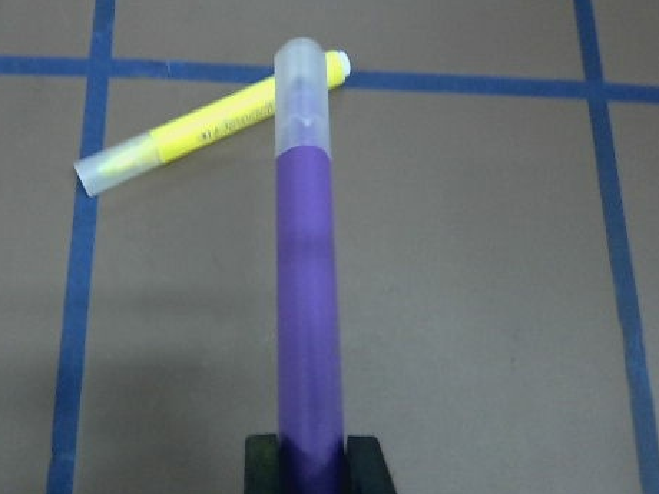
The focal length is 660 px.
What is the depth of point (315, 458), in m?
0.144
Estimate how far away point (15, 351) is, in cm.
27.3
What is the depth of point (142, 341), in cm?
27.7
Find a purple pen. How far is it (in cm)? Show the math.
Location: (308, 320)
Edge pixels: (278, 295), (335, 294)
Span in pixels = √((335 - 278)² + (295 - 294)²) = 57 px
True span ≈ 1.4 cm
Distance = focal length × true span / span in pixels = 660 × 1.4 / 57 = 16.2 cm
